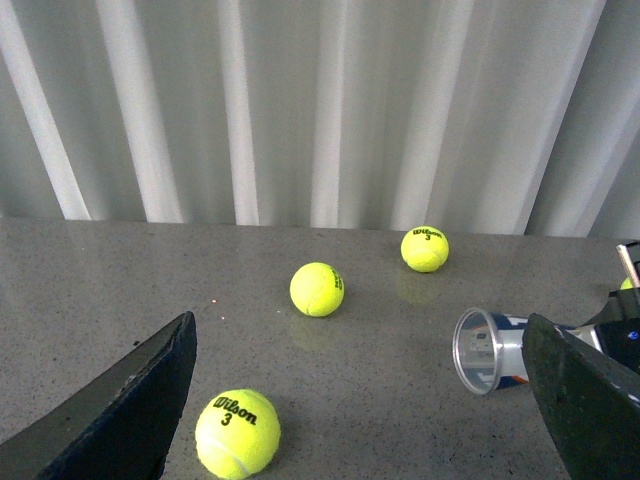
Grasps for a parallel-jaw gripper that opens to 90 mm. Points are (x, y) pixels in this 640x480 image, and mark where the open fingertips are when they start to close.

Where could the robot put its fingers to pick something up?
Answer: [[398, 250], [451, 251]]

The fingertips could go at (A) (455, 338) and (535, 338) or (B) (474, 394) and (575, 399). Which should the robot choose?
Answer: A

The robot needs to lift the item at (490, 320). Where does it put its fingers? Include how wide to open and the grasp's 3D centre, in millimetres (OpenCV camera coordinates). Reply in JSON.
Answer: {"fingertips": [[452, 333], [533, 333]], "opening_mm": 80, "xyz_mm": [166, 83, 380]}

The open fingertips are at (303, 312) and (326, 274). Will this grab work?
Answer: Yes

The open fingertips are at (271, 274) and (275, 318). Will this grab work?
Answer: No

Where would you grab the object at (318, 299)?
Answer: [[285, 287], [348, 295]]

